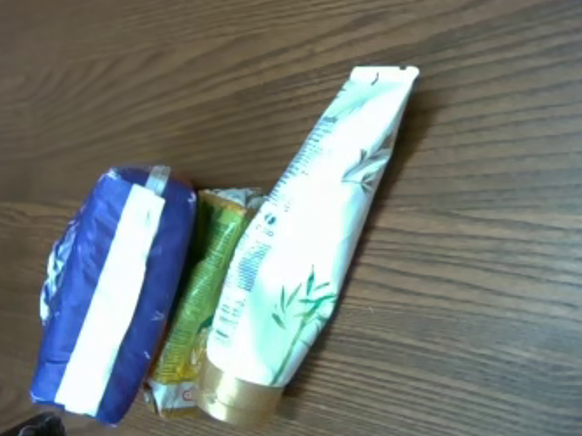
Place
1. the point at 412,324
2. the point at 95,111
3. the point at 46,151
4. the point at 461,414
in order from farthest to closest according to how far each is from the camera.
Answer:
the point at 46,151, the point at 95,111, the point at 412,324, the point at 461,414

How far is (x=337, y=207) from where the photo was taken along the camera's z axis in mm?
296

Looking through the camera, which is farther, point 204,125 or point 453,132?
point 204,125

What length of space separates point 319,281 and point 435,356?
74mm

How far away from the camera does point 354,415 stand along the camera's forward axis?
31.4 cm

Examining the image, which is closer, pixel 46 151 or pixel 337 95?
pixel 337 95

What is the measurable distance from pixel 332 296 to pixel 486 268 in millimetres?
86

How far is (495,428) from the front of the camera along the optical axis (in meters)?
0.269

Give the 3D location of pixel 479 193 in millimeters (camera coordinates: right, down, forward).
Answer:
(99, -13, 291)

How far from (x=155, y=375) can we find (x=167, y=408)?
1.00 inches

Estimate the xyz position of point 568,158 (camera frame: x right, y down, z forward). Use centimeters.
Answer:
(13.6, -2.9, 26.8)

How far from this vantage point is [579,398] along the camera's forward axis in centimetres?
24.9

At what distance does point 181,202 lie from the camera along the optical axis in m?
0.288

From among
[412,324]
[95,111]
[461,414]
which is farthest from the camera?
[95,111]

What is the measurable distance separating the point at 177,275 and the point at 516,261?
0.173 m

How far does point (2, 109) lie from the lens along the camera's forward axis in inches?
22.61

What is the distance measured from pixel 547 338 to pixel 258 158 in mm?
211

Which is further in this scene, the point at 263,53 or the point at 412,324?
the point at 263,53

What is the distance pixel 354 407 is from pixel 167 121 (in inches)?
9.88

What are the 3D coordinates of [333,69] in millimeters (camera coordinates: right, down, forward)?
(27, -92, 356)

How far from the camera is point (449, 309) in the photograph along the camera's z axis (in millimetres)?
291

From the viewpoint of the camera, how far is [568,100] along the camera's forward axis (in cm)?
27.1

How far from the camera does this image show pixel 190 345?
0.322 meters
